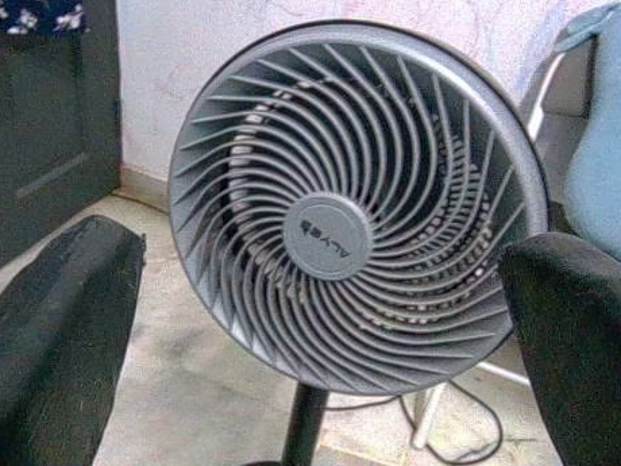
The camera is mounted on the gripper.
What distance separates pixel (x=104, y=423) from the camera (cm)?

8.3 cm

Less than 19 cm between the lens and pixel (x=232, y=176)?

no

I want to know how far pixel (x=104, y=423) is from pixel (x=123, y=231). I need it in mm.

31 mm

